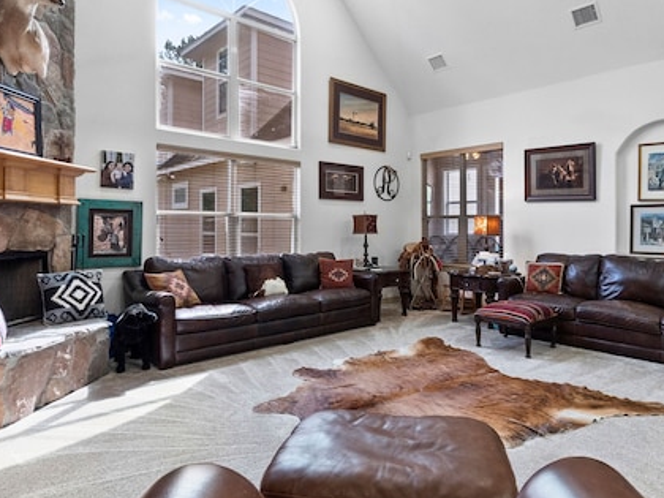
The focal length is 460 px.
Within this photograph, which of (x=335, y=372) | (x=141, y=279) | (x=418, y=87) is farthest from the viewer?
(x=418, y=87)

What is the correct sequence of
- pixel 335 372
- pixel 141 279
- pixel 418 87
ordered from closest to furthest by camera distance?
pixel 335 372
pixel 141 279
pixel 418 87

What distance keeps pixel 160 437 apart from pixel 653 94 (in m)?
5.66

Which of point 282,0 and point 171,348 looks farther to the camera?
point 282,0

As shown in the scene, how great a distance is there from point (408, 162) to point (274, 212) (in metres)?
2.61

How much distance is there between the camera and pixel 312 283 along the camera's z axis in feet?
18.6

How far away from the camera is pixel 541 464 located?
7.65 feet

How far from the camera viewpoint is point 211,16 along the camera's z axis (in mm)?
5552

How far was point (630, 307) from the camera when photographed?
13.7 ft

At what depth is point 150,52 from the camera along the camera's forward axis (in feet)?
16.3

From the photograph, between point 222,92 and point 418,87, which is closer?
point 222,92

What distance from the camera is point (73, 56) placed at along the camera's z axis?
14.7 ft

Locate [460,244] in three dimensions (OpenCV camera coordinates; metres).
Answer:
(1.99, -0.08, 6.83)

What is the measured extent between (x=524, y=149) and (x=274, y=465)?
5.54m

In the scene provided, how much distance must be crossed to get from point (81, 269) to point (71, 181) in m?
0.85

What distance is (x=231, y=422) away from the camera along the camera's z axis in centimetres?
302

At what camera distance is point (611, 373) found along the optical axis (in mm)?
3657

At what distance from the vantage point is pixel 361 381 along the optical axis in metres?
3.64

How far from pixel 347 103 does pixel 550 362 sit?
4.50m

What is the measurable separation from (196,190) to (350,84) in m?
2.76

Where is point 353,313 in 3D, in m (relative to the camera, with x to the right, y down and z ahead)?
(0.28, 0.76, 5.41)

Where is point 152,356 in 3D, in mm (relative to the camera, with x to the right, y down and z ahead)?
(-1534, 929, 4223)

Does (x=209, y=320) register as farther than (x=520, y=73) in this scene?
No
